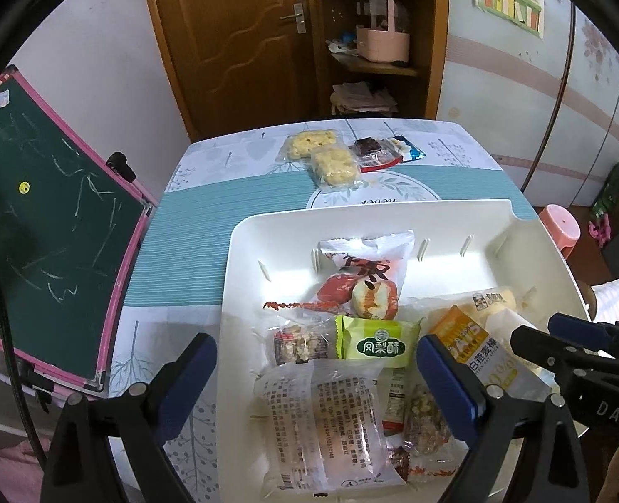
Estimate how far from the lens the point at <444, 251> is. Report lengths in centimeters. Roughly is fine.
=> 27 cm
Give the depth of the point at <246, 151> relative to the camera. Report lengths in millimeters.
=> 462 mm
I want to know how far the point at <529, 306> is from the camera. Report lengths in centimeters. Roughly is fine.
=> 20 cm
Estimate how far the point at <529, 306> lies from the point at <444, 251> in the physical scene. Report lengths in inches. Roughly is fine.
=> 5 in
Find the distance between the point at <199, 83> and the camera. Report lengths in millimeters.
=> 1173 mm
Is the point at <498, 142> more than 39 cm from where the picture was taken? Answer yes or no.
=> yes
